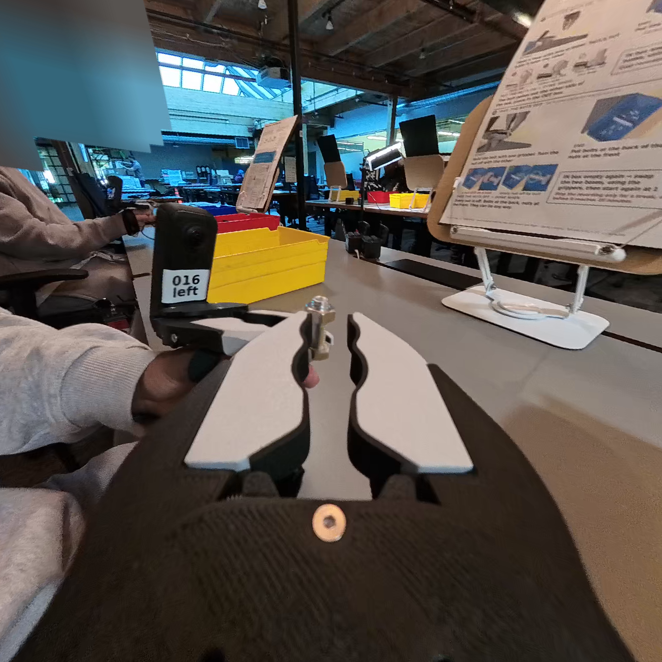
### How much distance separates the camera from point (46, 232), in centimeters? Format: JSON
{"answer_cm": 82.4}

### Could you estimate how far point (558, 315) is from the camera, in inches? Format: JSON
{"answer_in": 18.5}

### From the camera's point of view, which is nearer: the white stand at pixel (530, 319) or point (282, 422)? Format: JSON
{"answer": "point (282, 422)"}

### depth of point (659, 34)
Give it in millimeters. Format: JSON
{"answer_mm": 321}

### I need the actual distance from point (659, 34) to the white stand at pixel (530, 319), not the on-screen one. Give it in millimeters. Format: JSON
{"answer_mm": 357}

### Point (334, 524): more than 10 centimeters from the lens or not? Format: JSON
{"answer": false}

